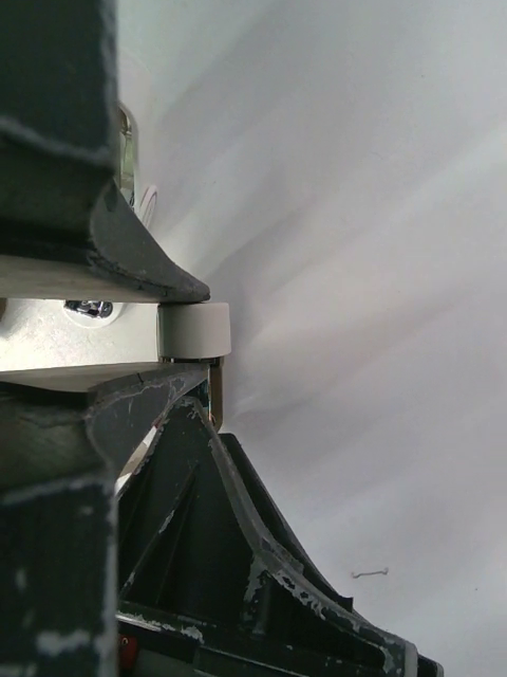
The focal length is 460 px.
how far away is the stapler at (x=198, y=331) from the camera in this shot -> 13 centimetres.
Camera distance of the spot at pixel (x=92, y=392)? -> 7 centimetres.
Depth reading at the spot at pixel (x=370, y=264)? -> 21 centimetres.
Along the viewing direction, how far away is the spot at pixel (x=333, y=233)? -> 20 centimetres.
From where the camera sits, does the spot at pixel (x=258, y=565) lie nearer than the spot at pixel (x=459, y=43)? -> Yes.
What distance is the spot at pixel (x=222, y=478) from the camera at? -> 15 centimetres.
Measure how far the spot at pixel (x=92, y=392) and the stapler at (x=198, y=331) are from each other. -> 6 centimetres.
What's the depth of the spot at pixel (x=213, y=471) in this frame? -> 15 centimetres.
